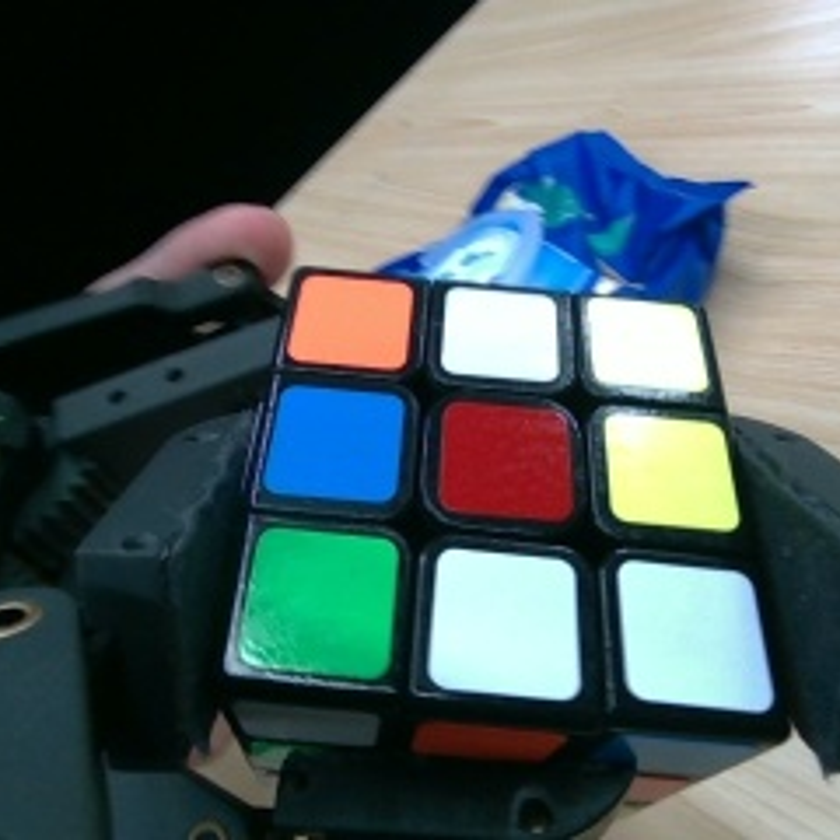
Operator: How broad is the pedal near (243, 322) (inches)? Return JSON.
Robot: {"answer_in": null}
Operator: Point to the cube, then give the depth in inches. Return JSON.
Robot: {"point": [502, 463], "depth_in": 3.2}
